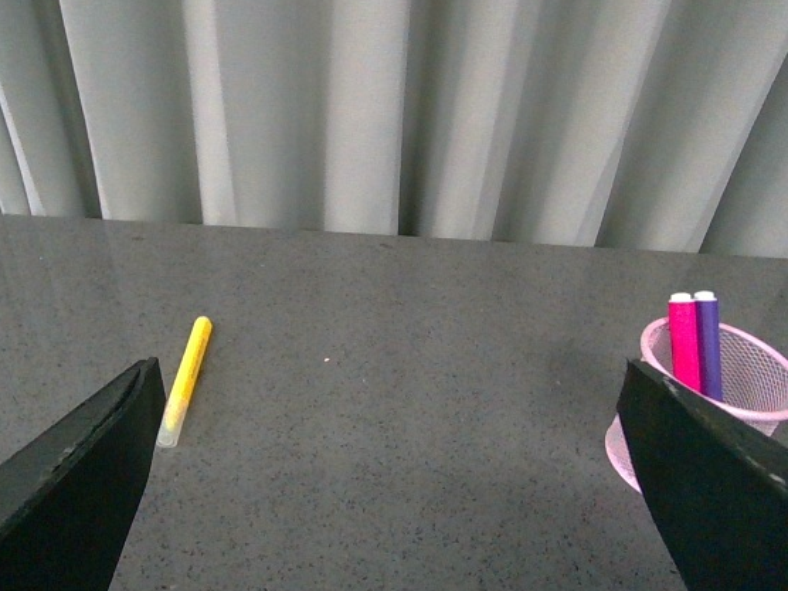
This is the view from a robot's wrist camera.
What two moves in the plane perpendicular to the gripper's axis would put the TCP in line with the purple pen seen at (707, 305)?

9.4in to the right and 5.5in down

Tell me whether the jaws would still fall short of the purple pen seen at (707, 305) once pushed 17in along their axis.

No

